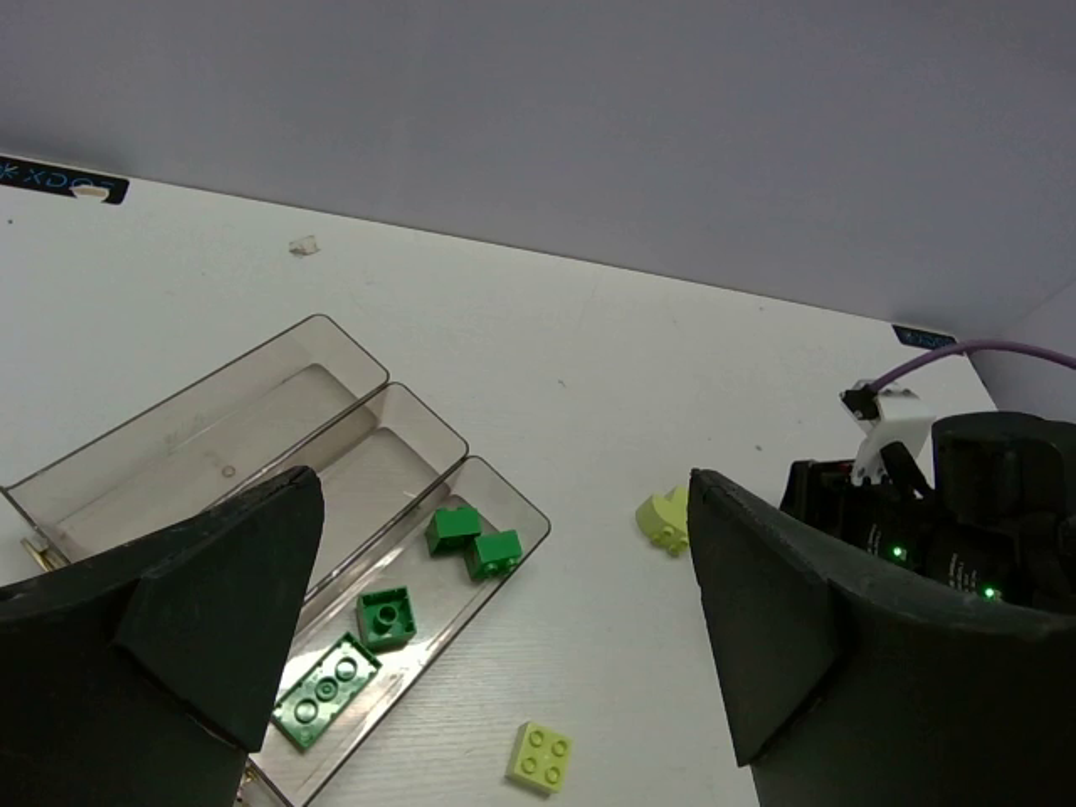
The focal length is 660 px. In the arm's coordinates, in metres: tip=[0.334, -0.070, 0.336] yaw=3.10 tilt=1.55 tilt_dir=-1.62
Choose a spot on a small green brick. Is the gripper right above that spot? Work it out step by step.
Small green brick: at (495, 553)
Going straight down, the gripper lands at: (338, 752)
Gap right in the picture ≈ 0.081 m
Gap up in the picture ≈ 0.124 m
Picture right, in the arm's axes = (cos(yaw), sin(yaw)) = (cos(3.10), sin(3.10)) = (-0.999, 0.042)
Picture up, in the arm's axes = (-sin(yaw), cos(yaw)) = (-0.042, -0.999)
Move = gap right · picture right + gap up · picture up = 0.081 · (-0.999, 0.042) + 0.124 · (-0.042, -0.999) = (-0.086, -0.120) m
Goal = tip + move = (0.334, -0.070) + (-0.086, -0.120) = (0.248, -0.190) m
Distance to move = √((-0.086)² + (-0.120)²) = 0.148 m
Lined up (within 0.02 m)? 0.148 ≥ 0.02, so no
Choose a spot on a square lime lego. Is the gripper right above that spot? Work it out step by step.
Square lime lego: at (543, 752)
Going straight down, the gripper lands at: (338, 752)
Gap right in the picture ≈ 0.124 m
Gap up in the picture ≈ 0.005 m
Picture right, in the arm's axes = (cos(yaw), sin(yaw)) = (cos(3.10), sin(3.10)) = (-0.999, 0.042)
Picture up, in the arm's axes = (-sin(yaw), cos(yaw)) = (-0.042, -0.999)
Move = gap right · picture right + gap up · picture up = 0.124 · (-0.999, 0.042) + 0.005 · (-0.042, -0.999) = (-0.124, 0.000) m
Goal = tip + move = (0.334, -0.070) + (-0.124, 0.000) = (0.210, -0.070) m
Distance to move = √((-0.124)² + 0.000²) = 0.124 m
Lined up (within 0.02 m)? 0.124 ≥ 0.02, so no
